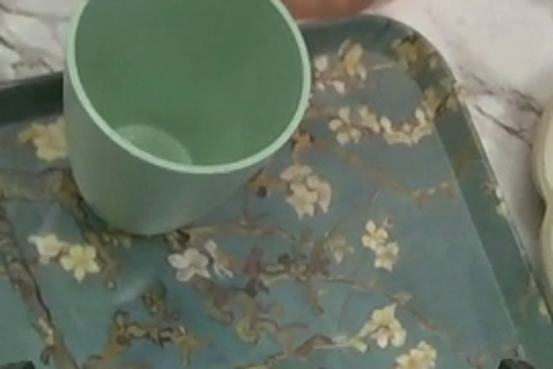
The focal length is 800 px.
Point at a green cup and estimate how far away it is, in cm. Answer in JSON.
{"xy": [184, 88], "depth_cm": 31.5}
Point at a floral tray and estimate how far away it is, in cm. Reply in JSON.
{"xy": [311, 292], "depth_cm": 36.6}
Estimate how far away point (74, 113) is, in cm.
25.1
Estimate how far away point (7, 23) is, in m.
0.348
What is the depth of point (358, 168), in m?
0.390
